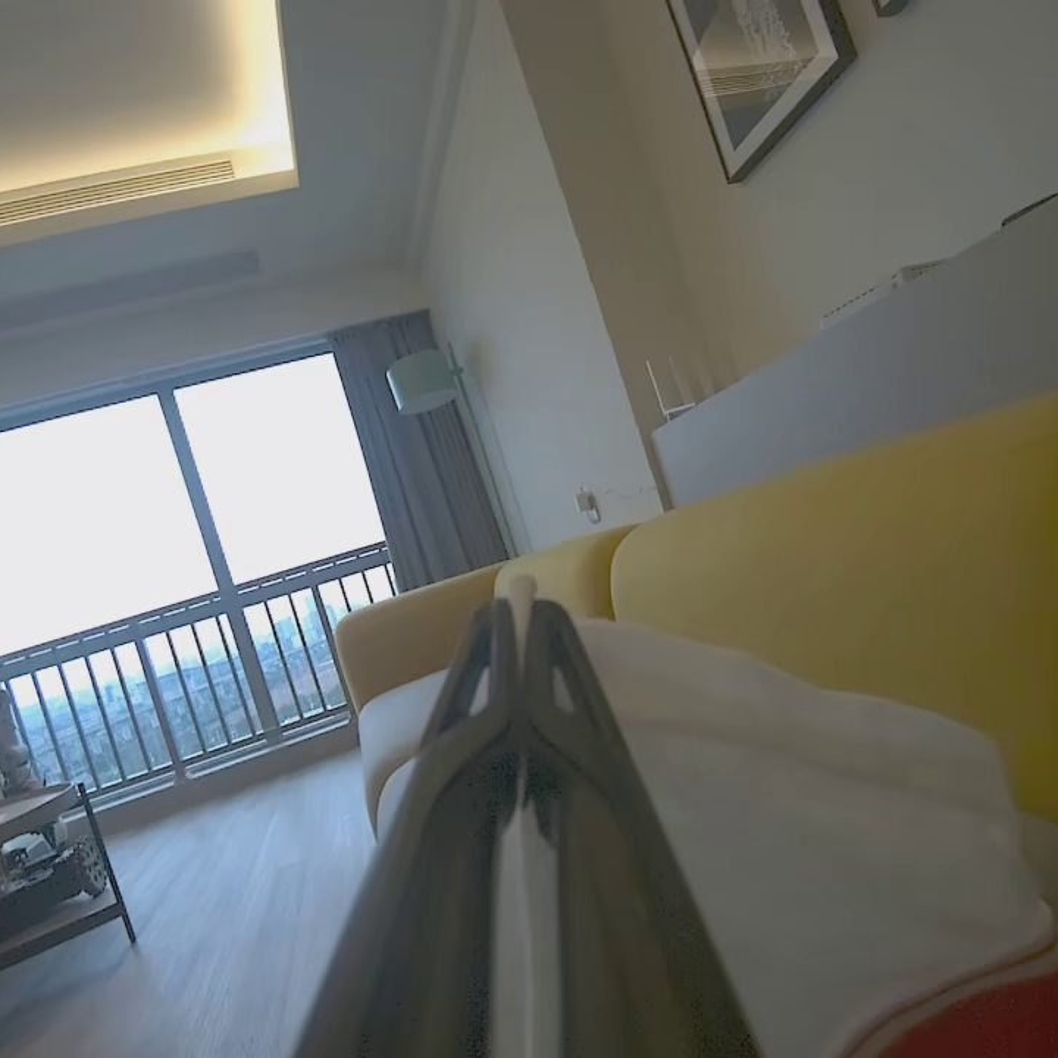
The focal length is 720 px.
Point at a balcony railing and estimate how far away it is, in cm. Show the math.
Position in the image: (132, 692)
Edges: (189, 599), (235, 753)
Apparent size = √((235 - 189)² + (753 - 599)²) = 161 px
Real size ≈ 82.0 cm
Distance from the camera = focal length · real size / apparent size = 720 · 82.0 / 161 = 366.7 cm
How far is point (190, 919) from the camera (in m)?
1.95
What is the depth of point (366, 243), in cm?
354.3
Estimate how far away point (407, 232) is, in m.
3.58
